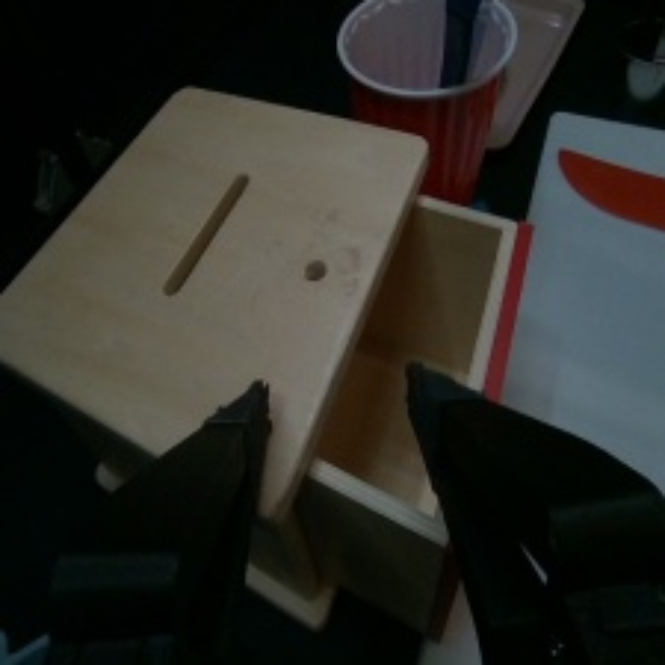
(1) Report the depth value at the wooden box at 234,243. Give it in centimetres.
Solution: about 17.5 centimetres
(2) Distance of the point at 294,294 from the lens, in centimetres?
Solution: about 16.0 centimetres
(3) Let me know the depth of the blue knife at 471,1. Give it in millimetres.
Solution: about 157 millimetres
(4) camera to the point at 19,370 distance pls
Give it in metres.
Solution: about 0.159 metres
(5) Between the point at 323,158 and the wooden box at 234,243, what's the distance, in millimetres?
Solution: about 48 millimetres
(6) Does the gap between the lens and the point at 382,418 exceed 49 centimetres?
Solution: no
